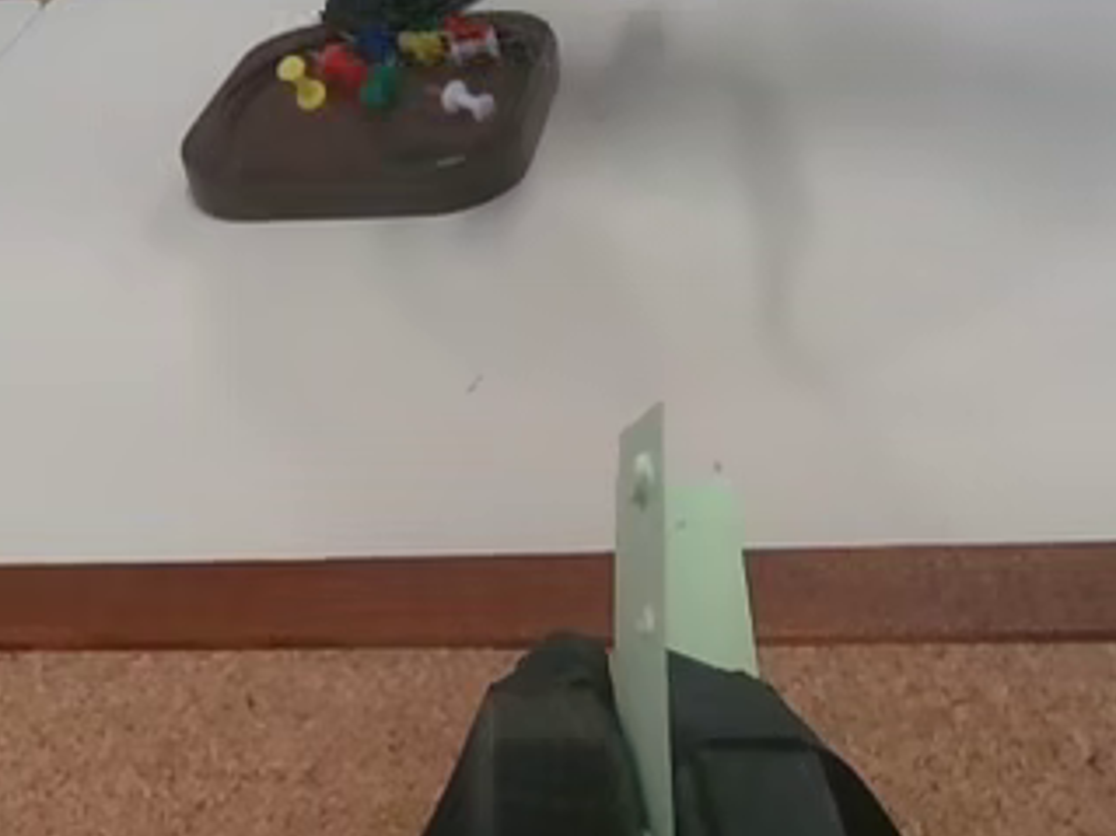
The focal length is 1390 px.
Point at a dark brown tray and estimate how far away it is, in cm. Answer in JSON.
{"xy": [264, 159], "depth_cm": 33.7}
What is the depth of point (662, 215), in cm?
31.0
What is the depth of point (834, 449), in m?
0.241
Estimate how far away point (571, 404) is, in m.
0.265
